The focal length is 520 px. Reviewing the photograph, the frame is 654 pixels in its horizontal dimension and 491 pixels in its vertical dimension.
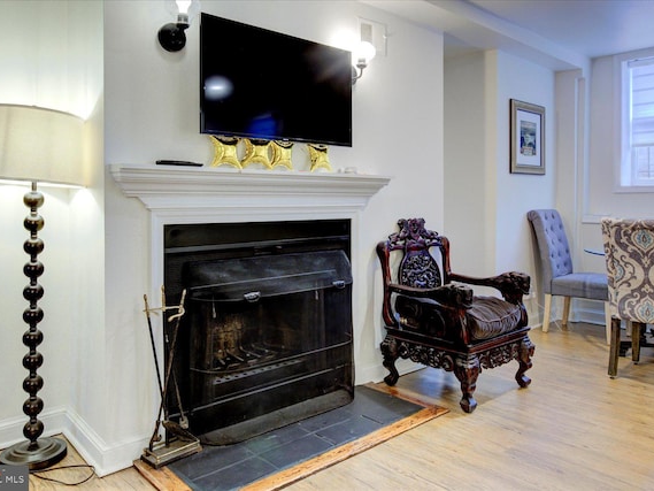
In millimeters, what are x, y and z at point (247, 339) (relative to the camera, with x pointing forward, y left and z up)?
(2503, 381, -452)

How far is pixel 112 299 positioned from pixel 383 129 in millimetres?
1909

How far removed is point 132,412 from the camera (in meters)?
2.21

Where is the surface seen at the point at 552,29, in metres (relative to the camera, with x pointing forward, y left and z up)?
(4.05, -1.73, 1.66)

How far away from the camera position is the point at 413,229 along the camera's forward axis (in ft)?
11.0

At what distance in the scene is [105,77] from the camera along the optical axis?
2.08 metres

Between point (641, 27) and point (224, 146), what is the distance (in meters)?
3.47

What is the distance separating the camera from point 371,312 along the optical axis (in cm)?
321

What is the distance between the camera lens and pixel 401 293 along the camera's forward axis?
9.91 ft

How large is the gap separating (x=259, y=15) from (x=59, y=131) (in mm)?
1120

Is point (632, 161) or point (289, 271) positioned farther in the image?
point (632, 161)

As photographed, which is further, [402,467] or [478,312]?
[478,312]

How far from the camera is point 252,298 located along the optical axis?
240 cm

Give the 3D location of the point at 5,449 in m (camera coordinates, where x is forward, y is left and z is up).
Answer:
(2.31, 1.44, -0.91)

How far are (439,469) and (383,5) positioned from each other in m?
2.56

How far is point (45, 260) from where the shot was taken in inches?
95.9

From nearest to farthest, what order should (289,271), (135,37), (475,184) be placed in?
(135,37), (289,271), (475,184)

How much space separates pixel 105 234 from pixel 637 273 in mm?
2929

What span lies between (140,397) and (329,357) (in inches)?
39.2

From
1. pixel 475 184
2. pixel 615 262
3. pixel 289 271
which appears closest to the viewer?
pixel 289 271

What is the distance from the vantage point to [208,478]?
2025 mm

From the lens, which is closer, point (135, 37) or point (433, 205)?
point (135, 37)

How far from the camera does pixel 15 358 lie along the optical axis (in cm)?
237
